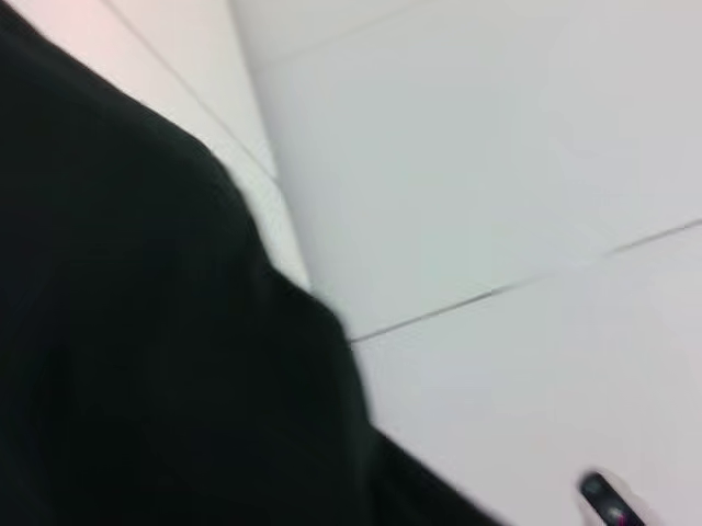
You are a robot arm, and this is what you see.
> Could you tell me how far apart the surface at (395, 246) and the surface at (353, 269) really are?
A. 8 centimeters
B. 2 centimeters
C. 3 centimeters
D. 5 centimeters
D
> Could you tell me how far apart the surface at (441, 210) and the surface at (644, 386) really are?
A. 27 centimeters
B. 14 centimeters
A
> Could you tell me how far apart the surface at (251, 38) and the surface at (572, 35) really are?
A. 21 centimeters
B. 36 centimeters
B
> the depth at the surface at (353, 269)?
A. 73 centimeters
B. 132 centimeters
A
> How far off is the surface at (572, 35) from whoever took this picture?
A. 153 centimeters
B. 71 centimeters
B
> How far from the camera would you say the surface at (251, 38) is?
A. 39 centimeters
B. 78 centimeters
B
